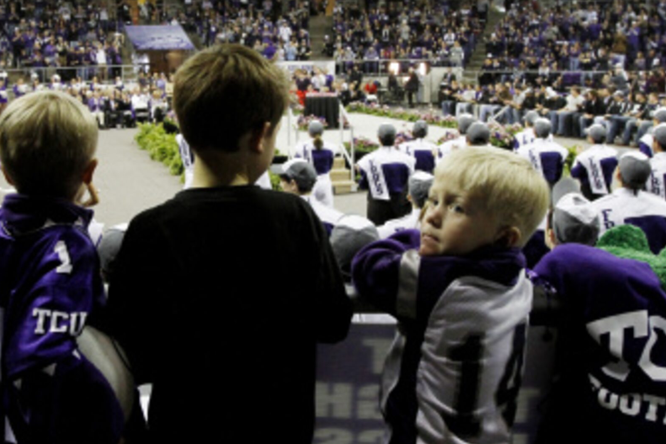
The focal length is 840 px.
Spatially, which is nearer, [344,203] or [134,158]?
[344,203]

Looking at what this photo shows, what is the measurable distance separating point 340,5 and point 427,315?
43610 mm

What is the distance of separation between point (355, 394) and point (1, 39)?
37.9 m

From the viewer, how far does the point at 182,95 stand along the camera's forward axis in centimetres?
199

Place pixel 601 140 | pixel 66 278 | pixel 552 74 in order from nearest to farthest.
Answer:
pixel 66 278 → pixel 601 140 → pixel 552 74

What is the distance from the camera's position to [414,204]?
7.75 m

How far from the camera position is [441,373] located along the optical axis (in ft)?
7.02

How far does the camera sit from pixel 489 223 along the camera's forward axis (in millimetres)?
2162

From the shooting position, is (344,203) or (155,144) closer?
(344,203)

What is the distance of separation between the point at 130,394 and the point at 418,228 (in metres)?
1.00

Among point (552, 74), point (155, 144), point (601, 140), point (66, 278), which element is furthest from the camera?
point (552, 74)

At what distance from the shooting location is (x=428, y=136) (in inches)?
967

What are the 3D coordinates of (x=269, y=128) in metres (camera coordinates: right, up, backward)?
(-0.16, 0.23, -2.07)

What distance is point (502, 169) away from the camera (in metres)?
2.14

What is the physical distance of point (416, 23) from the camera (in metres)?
42.5

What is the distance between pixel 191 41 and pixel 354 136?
75.3 ft

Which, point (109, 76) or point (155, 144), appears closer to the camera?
point (155, 144)

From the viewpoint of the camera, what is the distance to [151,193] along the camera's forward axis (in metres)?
16.1

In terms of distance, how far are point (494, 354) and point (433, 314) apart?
18 centimetres

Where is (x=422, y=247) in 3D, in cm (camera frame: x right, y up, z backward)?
(22, -6, -216)

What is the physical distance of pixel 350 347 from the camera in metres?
2.38

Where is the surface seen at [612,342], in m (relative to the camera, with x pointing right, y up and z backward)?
(0.72, -0.31, -2.27)

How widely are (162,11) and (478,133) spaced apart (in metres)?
34.8
